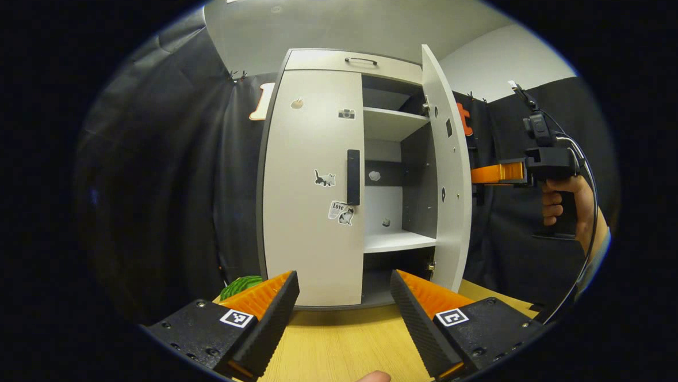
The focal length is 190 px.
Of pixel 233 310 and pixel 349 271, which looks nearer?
pixel 233 310

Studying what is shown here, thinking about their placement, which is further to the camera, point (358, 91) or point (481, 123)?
point (481, 123)

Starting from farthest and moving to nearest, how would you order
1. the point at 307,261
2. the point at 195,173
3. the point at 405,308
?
the point at 195,173, the point at 307,261, the point at 405,308

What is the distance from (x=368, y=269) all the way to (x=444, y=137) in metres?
0.603

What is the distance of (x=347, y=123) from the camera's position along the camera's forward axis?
449 millimetres

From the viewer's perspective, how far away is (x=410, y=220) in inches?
27.06

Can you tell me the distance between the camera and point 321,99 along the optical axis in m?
0.450

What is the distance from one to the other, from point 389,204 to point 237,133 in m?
0.860

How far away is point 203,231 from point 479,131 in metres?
1.513

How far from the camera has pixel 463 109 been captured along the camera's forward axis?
2.461ft

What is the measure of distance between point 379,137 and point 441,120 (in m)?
0.335

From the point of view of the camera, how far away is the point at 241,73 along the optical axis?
0.840 metres

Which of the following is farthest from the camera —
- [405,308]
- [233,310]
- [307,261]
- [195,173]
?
[195,173]

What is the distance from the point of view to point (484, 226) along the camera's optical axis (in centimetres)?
71.6

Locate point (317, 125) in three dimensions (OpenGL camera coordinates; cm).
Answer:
(-5.7, 18.9, -44.2)

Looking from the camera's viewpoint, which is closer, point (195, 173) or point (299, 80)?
point (299, 80)

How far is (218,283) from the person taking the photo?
70.2 cm

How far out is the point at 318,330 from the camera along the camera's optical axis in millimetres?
408

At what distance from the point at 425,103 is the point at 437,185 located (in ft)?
1.041

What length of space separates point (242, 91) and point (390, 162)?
974 mm

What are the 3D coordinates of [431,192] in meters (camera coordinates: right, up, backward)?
(0.299, -0.006, -0.546)

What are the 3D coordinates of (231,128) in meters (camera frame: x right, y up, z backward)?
(-0.585, 0.387, -0.824)

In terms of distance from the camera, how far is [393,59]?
49.1 cm
